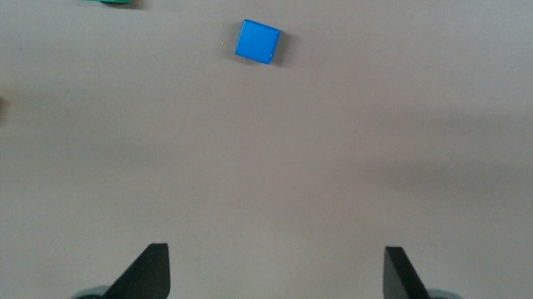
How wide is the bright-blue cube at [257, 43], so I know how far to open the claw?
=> 5.1 centimeters
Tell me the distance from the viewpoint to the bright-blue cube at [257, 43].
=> 49.8 centimeters
